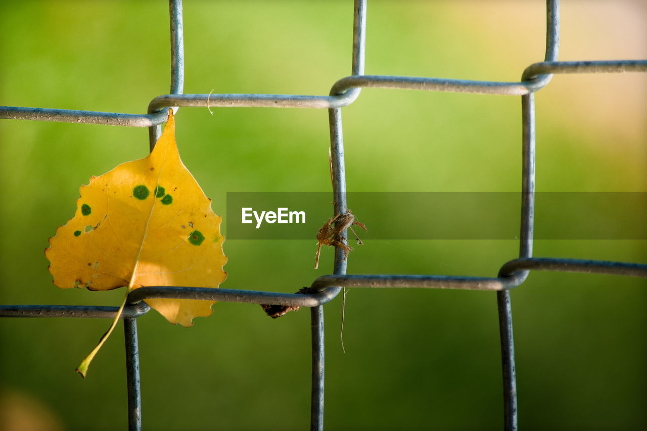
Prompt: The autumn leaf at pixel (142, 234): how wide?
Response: Approximately 48 millimetres.

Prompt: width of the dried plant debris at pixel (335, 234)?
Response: Best guess: 10 millimetres.

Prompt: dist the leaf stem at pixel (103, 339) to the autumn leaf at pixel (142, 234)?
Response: About 31 millimetres, straight-line.

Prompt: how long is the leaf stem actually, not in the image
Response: 26 millimetres, roughly.

